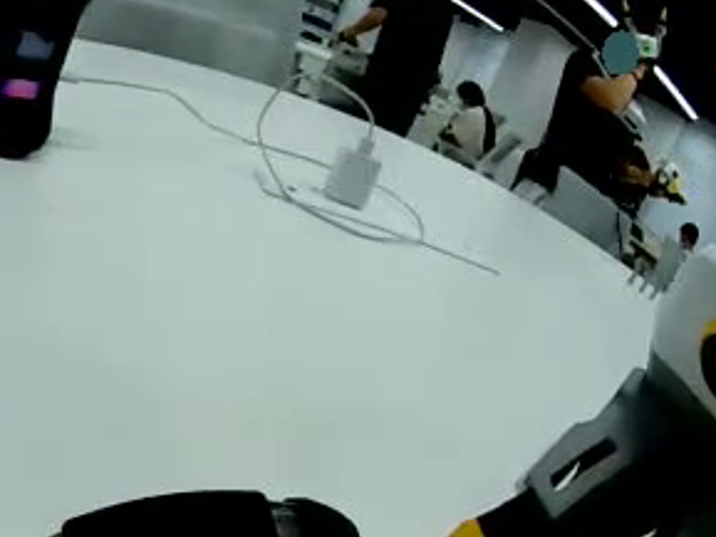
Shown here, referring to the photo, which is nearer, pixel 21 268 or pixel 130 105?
pixel 21 268

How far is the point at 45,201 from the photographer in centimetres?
29.6

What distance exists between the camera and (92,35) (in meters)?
0.900

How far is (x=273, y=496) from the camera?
0.633 feet

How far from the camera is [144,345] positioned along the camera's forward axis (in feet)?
0.751

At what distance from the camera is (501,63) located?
237.27 inches

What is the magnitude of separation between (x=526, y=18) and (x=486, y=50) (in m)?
0.712

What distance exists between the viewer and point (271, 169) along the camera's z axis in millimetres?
525

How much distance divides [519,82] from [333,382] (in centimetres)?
635.5

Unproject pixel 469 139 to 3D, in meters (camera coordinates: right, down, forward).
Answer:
(0.774, -0.865, 3.393)

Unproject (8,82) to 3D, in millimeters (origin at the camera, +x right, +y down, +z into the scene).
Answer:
(-248, -157, 316)

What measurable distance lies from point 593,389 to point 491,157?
3.020 m

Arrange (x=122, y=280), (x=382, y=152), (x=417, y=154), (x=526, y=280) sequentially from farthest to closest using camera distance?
(x=417, y=154) → (x=382, y=152) → (x=526, y=280) → (x=122, y=280)

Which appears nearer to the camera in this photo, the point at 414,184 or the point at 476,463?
the point at 476,463

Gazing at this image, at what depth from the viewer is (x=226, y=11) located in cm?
101.5

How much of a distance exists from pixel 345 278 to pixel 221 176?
0.158 meters

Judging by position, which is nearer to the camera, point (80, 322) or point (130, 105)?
point (80, 322)

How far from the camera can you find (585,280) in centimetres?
93.9

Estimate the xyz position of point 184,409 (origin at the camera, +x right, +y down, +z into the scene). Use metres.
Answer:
(-0.073, 0.060, 0.208)

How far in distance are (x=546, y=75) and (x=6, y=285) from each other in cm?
629.9

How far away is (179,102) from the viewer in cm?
64.1

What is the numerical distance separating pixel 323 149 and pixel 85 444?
0.603 m

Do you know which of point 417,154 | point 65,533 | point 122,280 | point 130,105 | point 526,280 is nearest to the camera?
point 65,533
